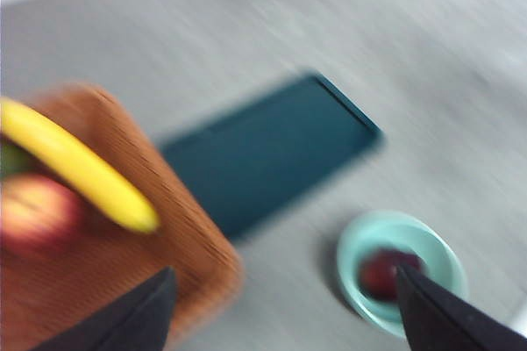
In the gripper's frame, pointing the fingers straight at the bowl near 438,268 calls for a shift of 0.156m right and 0.159m down.
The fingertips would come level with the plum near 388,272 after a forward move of 0.223m.
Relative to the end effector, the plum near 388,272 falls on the right.
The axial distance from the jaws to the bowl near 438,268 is 0.251m.
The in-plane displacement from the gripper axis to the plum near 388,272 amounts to 0.096m right and 0.145m down.
